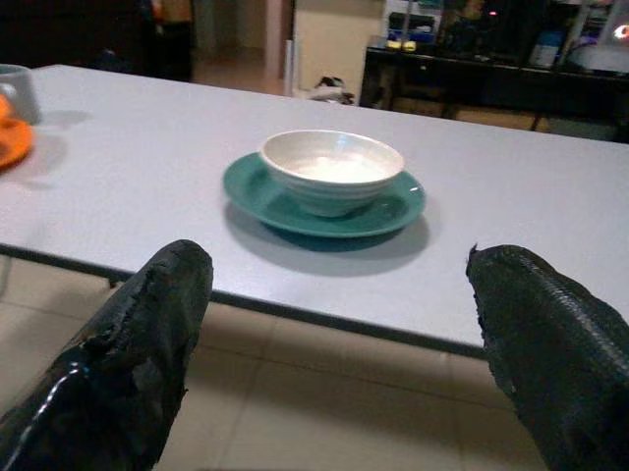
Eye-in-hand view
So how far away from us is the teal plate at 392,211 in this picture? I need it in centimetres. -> 40.7 cm.
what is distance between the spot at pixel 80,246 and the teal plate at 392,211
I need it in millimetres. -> 296 mm.
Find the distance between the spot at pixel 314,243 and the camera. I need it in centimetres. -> 38.3 cm.
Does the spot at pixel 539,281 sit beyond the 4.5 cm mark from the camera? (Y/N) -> Y.
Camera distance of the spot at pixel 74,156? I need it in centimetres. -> 52.5 cm.
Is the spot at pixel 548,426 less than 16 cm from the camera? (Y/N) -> Y.
